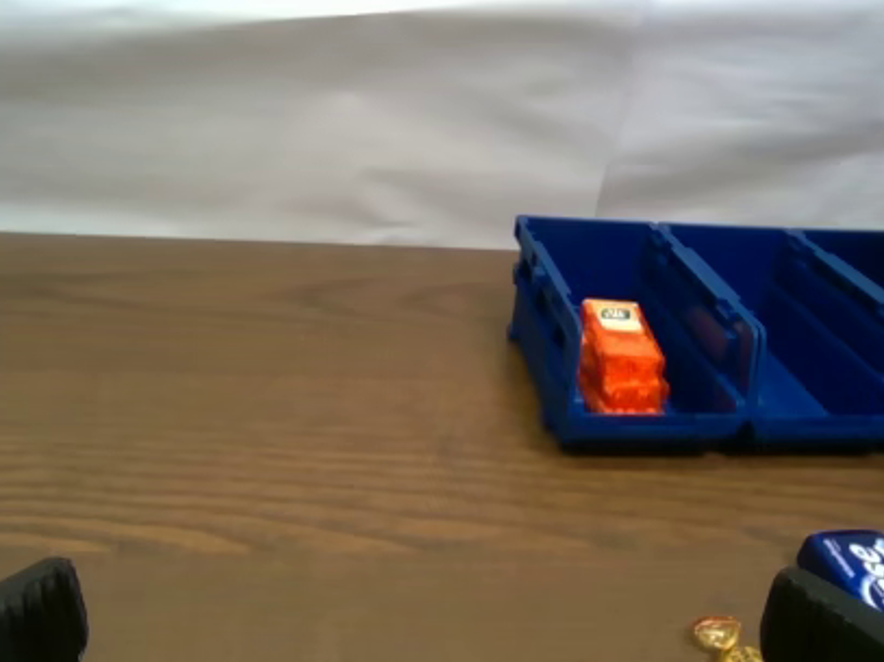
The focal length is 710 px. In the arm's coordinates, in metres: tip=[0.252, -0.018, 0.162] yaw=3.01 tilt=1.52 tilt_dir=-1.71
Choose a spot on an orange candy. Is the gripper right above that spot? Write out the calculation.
Orange candy: pixel (624, 387)
Where the gripper would land: below the picture
Offset right in the picture ≈ 0.118 m
Offset up in the picture ≈ 0.283 m
Picture right, in the arm's axes = (cos(yaw), sin(yaw)) = (cos(3.01), sin(3.01)) = (-0.991, 0.131)
Picture up, in the arm's axes = (-sin(yaw), cos(yaw)) = (-0.131, -0.991)
Move = offset right × picture right + offset up × picture up = 0.118 × (-0.991, 0.131) + 0.283 × (-0.131, -0.991) = (-0.154, -0.265) m
New position = tip + move = (0.252, -0.018) + (-0.154, -0.265) = (0.098, -0.283) m
Distance to move = √((-0.154)² + (-0.265)²) = 0.306 m
Lined up (within 0.02 m)? 0.306 ≥ 0.02, so no
